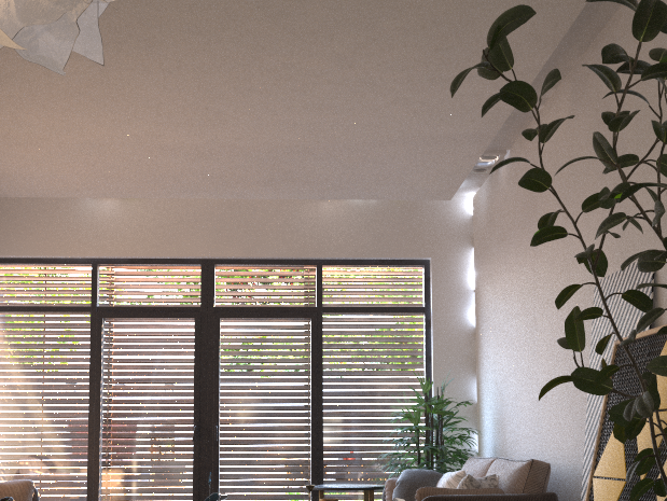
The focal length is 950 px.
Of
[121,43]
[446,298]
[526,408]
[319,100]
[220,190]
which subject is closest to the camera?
[121,43]

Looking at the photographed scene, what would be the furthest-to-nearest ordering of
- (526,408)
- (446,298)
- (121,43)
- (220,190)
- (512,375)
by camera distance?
(446,298), (220,190), (512,375), (526,408), (121,43)

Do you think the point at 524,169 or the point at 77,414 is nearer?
the point at 524,169

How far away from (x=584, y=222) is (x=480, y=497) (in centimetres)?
191

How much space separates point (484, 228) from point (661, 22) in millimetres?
5700

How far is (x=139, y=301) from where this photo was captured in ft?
31.9

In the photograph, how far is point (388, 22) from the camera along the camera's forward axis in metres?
5.62

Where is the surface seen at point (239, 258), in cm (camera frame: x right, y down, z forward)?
(-95, 8, 974)

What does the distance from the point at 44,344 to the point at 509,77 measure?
5549 millimetres

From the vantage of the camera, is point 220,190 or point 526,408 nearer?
point 526,408

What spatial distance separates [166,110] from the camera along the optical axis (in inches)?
276

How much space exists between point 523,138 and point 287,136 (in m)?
1.94

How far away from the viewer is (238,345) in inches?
381

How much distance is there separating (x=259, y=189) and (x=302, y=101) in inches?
92.3

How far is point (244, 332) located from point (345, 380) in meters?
1.15

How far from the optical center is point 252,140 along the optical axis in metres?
7.69

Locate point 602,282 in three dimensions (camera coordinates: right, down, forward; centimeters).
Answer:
(164, 20, 584)

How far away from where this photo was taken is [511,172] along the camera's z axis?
8.30 m

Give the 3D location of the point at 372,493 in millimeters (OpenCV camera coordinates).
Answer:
(357, 2234, 8606)

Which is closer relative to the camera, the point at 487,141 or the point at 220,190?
the point at 487,141

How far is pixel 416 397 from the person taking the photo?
381 inches

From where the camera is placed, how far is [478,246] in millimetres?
9586

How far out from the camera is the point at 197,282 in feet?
32.1
